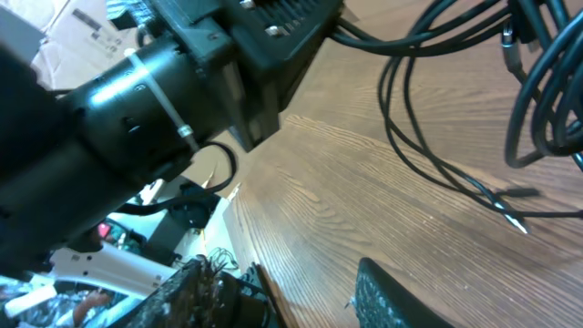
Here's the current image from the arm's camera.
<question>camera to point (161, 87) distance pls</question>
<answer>123 mm</answer>
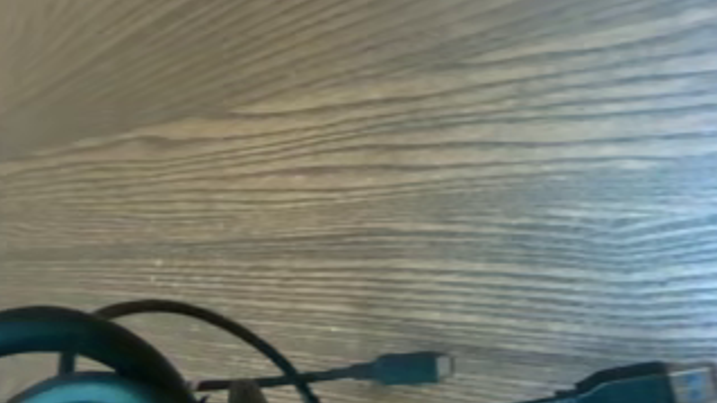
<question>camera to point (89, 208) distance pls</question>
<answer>464 mm</answer>
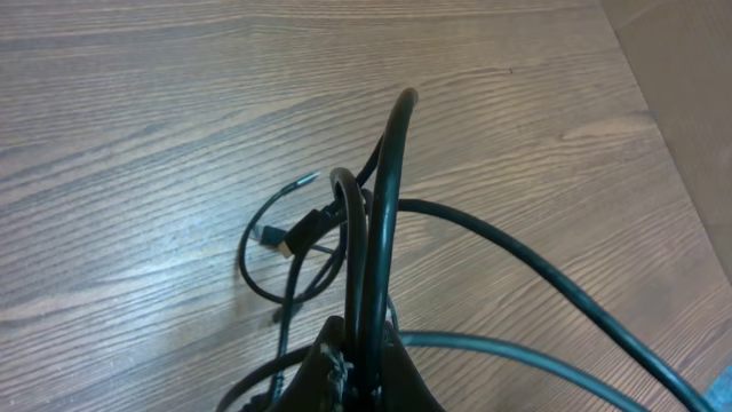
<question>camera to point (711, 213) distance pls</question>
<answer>618 mm</answer>
